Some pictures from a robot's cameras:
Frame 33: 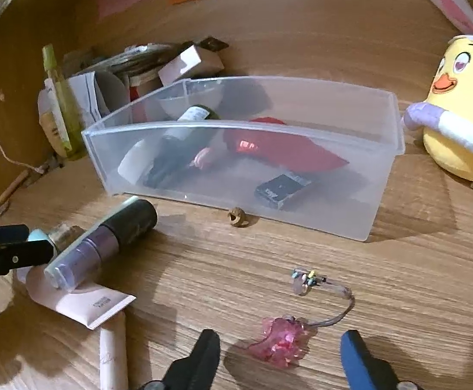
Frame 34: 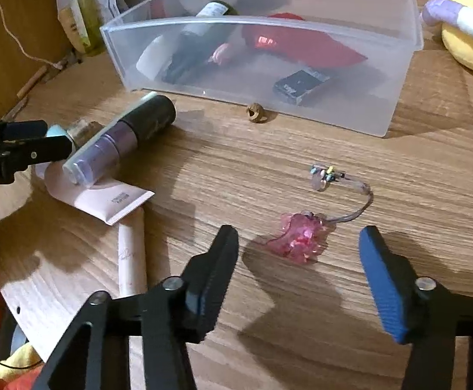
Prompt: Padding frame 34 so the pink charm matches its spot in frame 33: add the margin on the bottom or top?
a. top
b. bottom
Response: a. top

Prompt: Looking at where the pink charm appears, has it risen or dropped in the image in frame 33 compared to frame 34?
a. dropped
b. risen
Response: a. dropped

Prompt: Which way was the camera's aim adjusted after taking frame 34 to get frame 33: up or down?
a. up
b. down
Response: a. up

